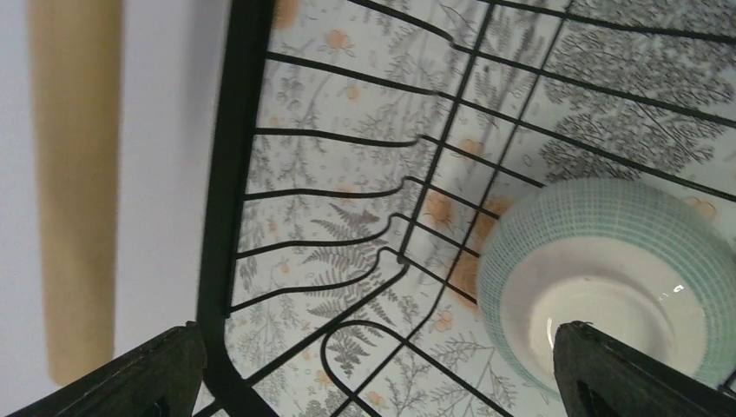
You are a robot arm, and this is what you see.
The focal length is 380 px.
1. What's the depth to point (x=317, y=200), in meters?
Approximately 0.321 meters
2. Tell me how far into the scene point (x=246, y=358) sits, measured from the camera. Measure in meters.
Approximately 0.427 meters
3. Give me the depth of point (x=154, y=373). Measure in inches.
Approximately 3.0 inches
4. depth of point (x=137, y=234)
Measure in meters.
Approximately 0.330 meters
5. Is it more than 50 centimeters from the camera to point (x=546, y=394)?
No
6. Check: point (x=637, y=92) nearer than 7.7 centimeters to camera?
No
